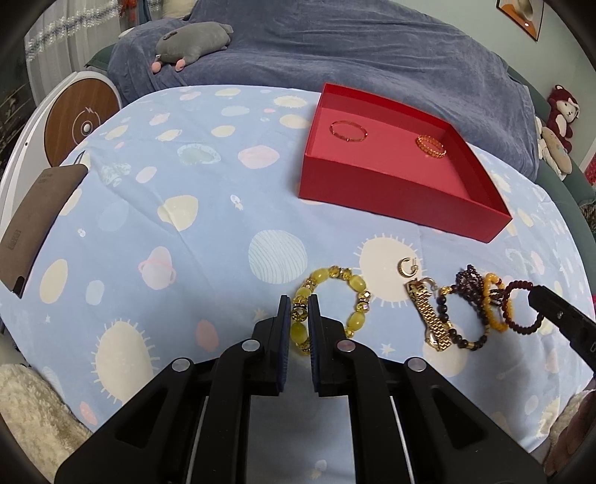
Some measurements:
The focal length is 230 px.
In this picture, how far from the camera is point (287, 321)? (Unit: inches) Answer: 3.8
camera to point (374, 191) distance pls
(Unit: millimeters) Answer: 192
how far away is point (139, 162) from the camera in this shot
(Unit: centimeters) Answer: 23.2
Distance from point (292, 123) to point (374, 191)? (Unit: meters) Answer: 0.189
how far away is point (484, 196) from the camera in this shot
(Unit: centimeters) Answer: 22.6
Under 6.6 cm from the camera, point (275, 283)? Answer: no
